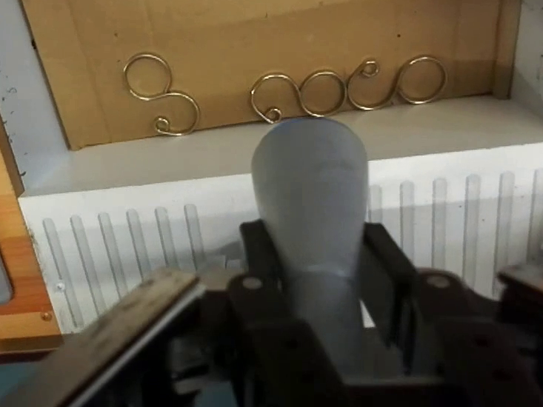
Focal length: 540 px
- the smooth gray cone seen at [311, 177] camera distance (inches): 6.3
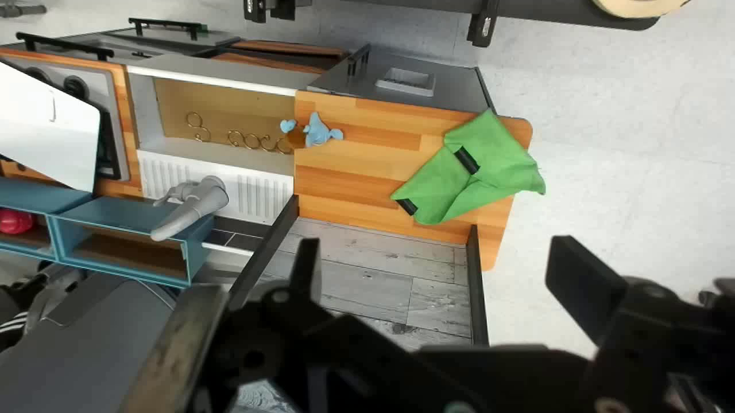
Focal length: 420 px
- the grey faucet seen at [194, 203] camera distance (inches): 30.8
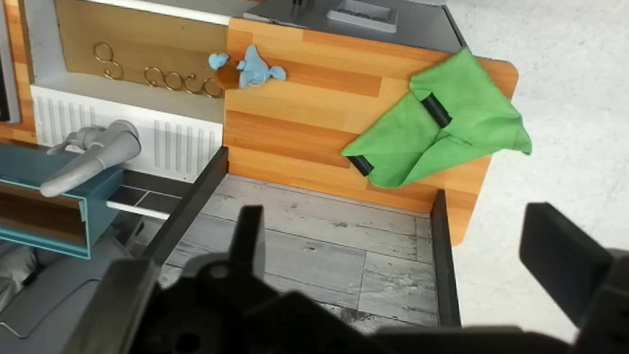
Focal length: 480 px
- the butcher-block countertop seen at [304, 114] camera distance (inches): 27.7
